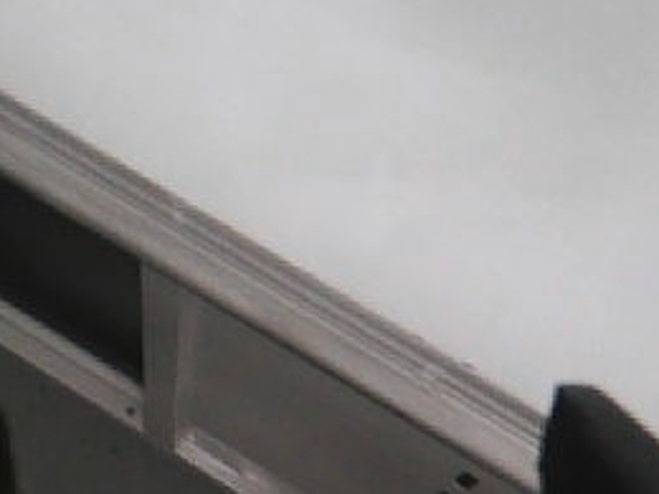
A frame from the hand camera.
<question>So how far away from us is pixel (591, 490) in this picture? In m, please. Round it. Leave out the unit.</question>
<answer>0.10</answer>
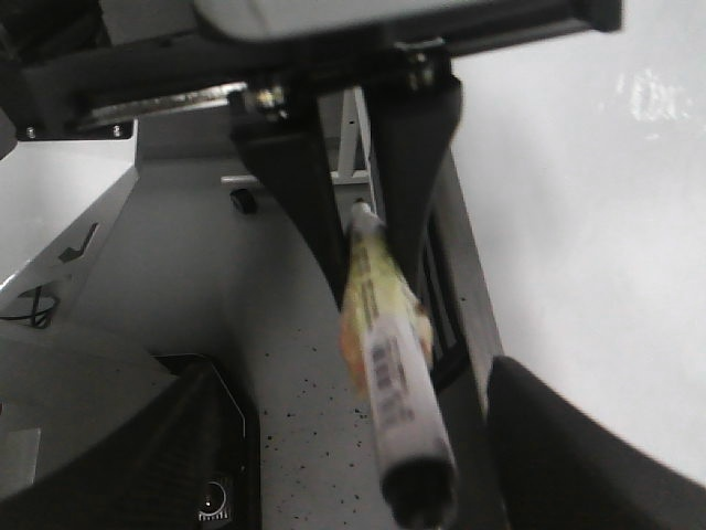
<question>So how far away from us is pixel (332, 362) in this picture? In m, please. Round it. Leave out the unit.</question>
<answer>1.13</answer>
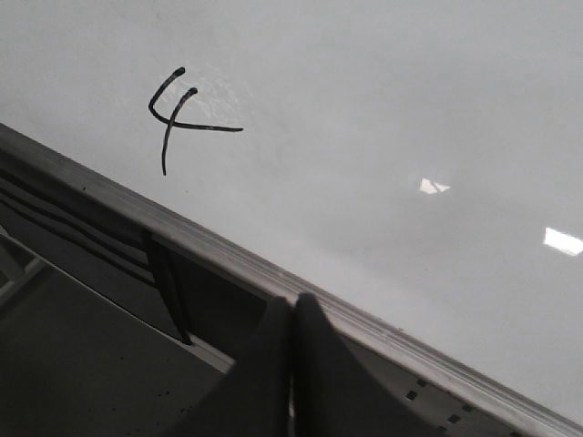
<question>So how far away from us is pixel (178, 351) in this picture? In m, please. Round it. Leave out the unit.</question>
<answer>1.10</answer>
